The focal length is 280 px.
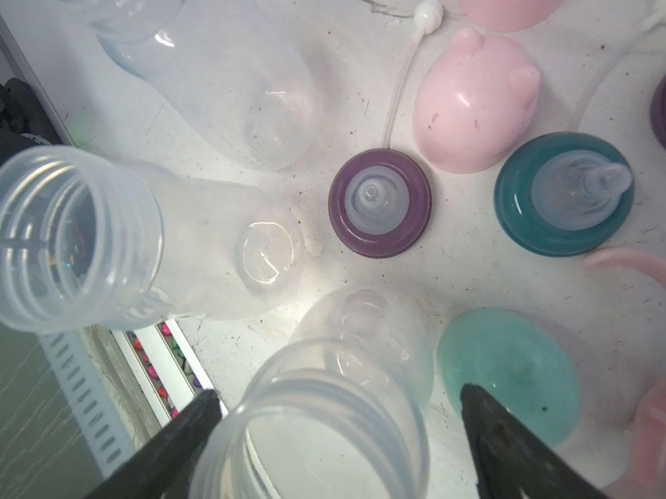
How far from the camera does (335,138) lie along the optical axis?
207mm

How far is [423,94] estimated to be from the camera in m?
0.162

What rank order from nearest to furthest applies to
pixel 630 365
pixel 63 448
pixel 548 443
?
pixel 548 443, pixel 630 365, pixel 63 448

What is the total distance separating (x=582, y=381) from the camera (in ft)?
0.541

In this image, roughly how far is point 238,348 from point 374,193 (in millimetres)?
155

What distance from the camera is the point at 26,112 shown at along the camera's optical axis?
0.273 meters

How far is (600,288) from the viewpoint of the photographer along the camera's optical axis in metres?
0.164

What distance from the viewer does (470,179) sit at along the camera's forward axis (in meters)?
0.184

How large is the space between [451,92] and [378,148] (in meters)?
0.061

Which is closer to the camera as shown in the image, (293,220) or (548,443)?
(548,443)

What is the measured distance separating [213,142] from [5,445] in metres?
0.328

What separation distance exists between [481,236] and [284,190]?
0.467 ft

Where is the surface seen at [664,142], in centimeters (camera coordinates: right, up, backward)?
(19.2, 5.8, -15.6)

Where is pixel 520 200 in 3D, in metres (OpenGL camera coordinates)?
(0.107, 0.026, -0.157)

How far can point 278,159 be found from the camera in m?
0.214

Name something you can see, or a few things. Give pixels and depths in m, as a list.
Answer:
- teal collar [562, 194]: 0.146 m
- mint cap [506, 367]: 0.133 m

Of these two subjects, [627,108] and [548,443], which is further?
[627,108]

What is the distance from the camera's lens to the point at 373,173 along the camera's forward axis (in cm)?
16.7
